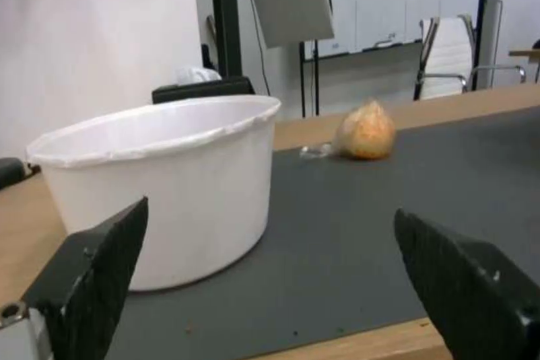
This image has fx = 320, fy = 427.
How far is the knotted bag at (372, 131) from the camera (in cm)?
43.2
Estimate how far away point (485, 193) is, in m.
0.316
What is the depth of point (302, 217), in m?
0.330
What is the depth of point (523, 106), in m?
0.631
